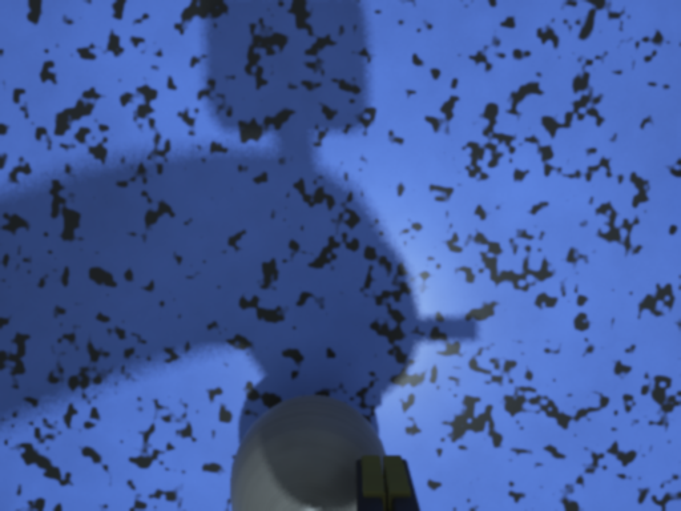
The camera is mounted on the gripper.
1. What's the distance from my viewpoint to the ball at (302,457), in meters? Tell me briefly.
The estimated depth of the ball at (302,457) from the camera is 0.162 m.
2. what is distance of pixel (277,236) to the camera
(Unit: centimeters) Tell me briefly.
Looking through the camera, pixel (277,236) is about 21.6 cm away.
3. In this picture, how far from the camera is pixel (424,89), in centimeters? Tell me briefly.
The distance between the lens and pixel (424,89) is 21.2 cm.
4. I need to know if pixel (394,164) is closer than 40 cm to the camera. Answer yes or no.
Yes
